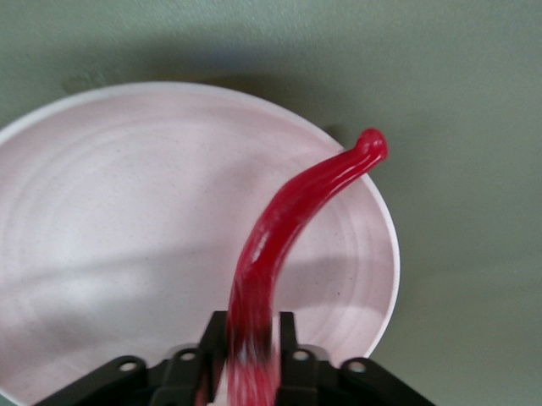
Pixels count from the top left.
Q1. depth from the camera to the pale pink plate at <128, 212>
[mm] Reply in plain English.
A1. The depth is 148 mm.

